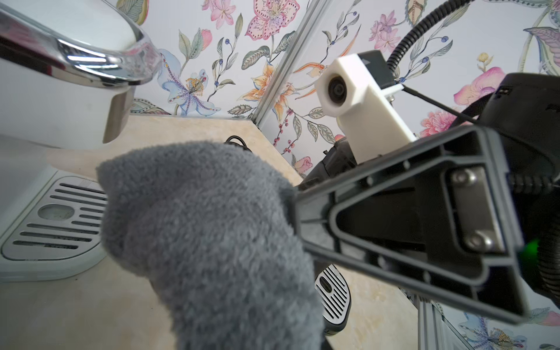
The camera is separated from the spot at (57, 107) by 121 millimetres.
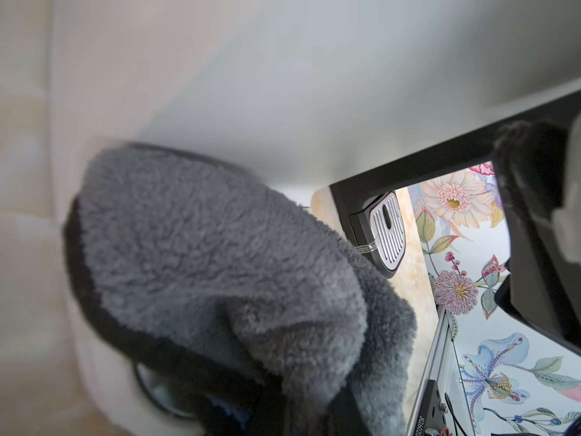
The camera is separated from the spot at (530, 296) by 87 millimetres.
